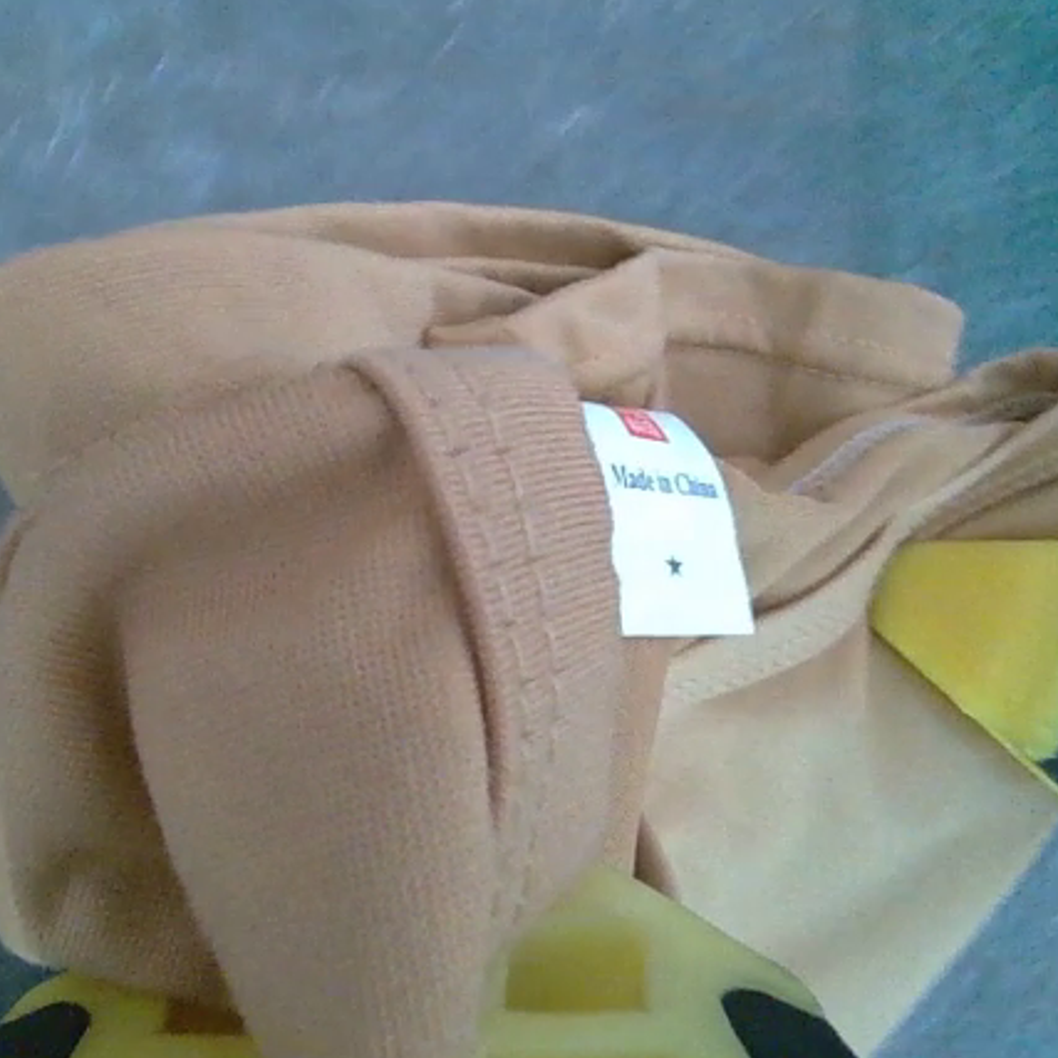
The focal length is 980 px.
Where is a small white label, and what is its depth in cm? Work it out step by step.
Position in the image: (675, 521)
Opposite edges: (649, 409), (689, 638)
Apparent span = sqrt((689 - 649)^2 + (638 - 409)^2) = 232 px
Actual span: about 2.9 cm
Depth = focal length * actual span / apparent span = 980 * 2.9 / 232 = 12.2 cm
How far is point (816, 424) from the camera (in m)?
0.169
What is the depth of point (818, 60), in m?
0.291
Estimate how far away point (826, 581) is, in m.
0.153
